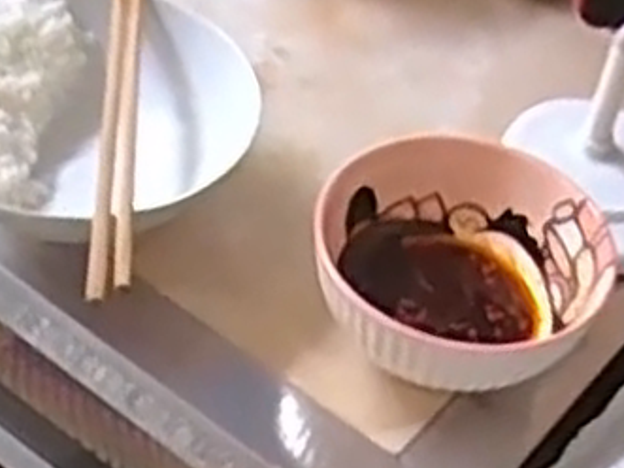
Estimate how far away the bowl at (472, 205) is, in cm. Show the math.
Edge pixels: (314, 258), (617, 258)
Physical size ≈ 12.4 cm
Size in pixels = 617 - 314 = 303 px
Focal length ≈ 1310 px
Depth = focal length · physical size / size in pixels = 1310 · 12.4 / 303 = 53.6 cm
